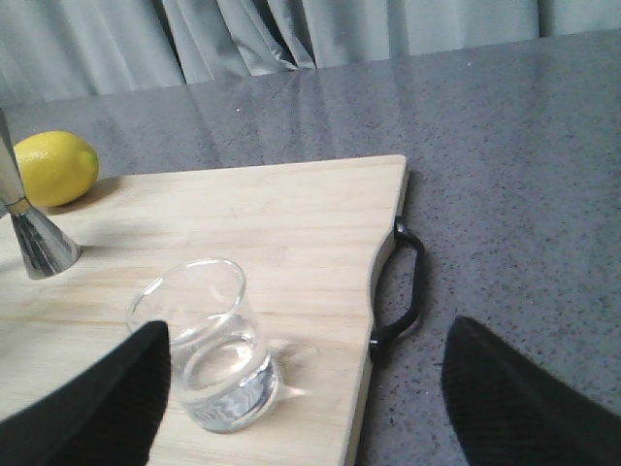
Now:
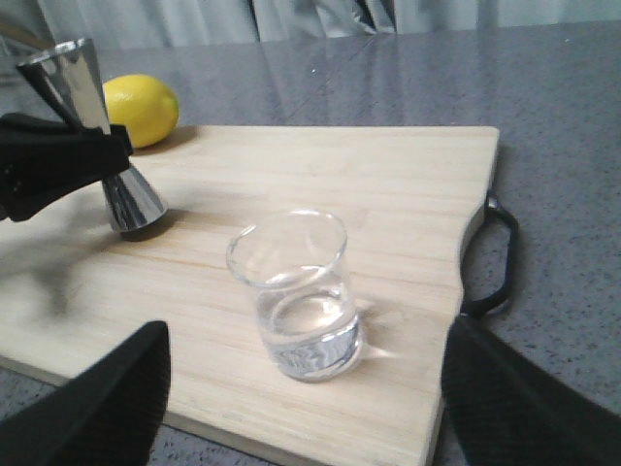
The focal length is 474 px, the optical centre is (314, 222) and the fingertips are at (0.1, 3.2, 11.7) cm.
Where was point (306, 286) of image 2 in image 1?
[216, 334]
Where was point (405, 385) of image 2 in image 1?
[318, 422]
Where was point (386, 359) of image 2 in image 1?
[301, 397]
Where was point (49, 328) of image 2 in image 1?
out of view
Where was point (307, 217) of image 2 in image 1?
[208, 267]
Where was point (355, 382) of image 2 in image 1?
[271, 426]
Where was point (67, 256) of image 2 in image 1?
out of view
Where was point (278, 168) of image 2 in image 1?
[201, 213]
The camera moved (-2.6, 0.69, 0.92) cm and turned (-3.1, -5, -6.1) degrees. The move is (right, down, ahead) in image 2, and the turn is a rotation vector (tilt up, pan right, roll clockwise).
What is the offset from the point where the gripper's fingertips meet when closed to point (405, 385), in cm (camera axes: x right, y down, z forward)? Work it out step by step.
Same point in image 1: (318, 422)
Lens distortion: small
With the camera's turn undone = (318, 422) rotated by (3.1, 5, 6.1) degrees = (339, 394)
Parallax in x = 339 - 405 = -66 px
Pixels from centre = 339 - 314 = 25 px
Depth = (focal length × move right - pixels from centre × move ahead) / parallax = (474 × (-2.6) - 25 × 0.92) / (-66) = (-1232.4 - 23) / (-66) = -1255.4 / (-66) = 19.0 cm
Right of the camera = (x - centre x) × depth / focal length = (405 - 314) × 19.0 / 474 = 3.6 cm
Down from the camera = (y - centre y) × depth / focal length = (385 - 222) × 19.0 / 474 = 6.5 cm
From the fingertips = (right, down, depth) - fingertips = (3.6, 6.5, 19.0) - (0.1, 3.2, 11.7) = (3.5, 3.3, 7.3) cm
Between the fingers? no
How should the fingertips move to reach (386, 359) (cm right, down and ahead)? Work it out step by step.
Same point in image 1: (301, 397)
Lens distortion: small
With the camera's turn undone = (301, 397) rotated by (3.1, 5, 6.1) degrees = (325, 368)
Parallax in x = 325 - 386 = -61 px
Pixels from centre = 325 - 314 = 11 px
Depth = (focal length × move right - pixels from centre × move ahead) / parallax = (474 × (-2.6) - 11 × 0.92) / (-61) = (-1232.4 - 10.12) / (-61) = -1242.52 / (-61) = 20.4 cm
Right of the camera = (x - centre x) × depth / focal length = (386 - 314) × 20.4 / 474 = 3.1 cm
Down from the camera = (y - centre y) × depth / focal length = (359 - 222) × 20.4 / 474 = 5.9 cm
From the fingertips = (right, down, depth) - fingertips = (3.1, 5.9, 20.4) - (0.1, 3.2, 11.7) = (3.0, 2.7, 8.7) cm
Between the fingers? no
